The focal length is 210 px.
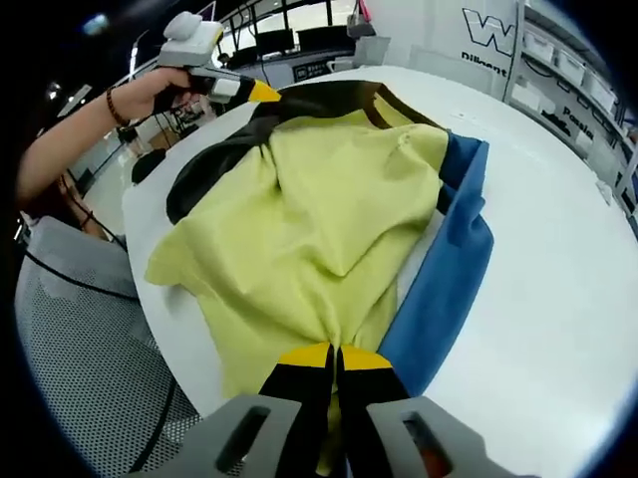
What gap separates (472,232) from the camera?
0.461 feet

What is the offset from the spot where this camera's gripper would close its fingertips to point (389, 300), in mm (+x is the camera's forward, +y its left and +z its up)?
(2, -27, 22)

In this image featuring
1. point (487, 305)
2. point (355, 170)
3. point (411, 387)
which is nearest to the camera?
point (411, 387)

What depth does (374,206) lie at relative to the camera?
14.5 centimetres

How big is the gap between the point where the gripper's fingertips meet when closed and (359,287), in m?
0.03

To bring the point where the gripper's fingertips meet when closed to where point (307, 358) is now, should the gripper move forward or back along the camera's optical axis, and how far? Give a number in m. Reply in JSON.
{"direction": "back", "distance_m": 0.039}

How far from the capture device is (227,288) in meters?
0.12

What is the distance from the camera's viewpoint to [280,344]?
0.11 meters

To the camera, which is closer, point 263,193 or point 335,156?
point 263,193

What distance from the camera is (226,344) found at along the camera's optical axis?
0.374ft

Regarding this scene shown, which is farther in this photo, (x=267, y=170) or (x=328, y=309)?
(x=267, y=170)

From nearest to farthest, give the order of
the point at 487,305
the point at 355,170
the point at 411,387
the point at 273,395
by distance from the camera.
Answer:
the point at 273,395
the point at 411,387
the point at 487,305
the point at 355,170

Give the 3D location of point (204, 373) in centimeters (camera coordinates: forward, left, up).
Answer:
(11.2, 9.1, -9.0)

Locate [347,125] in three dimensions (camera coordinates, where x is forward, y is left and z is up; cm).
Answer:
(24.2, -2.2, 16.1)

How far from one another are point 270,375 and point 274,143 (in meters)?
0.22

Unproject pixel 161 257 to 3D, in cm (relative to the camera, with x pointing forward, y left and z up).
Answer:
(12.4, 13.1, -0.7)

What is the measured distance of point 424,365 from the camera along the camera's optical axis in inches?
3.81

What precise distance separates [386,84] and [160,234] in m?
0.62

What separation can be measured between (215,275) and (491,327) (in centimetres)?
19.6

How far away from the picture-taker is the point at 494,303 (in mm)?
121

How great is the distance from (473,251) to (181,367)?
0.801 feet

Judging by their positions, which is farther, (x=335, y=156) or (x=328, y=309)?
(x=335, y=156)

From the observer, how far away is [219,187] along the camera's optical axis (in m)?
0.17

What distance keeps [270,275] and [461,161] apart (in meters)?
0.19

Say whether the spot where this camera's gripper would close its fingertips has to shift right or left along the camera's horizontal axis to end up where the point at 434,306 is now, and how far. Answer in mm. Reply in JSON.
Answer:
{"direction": "right", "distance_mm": 53}

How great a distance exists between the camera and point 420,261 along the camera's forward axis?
0.15m

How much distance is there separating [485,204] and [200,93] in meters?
0.35
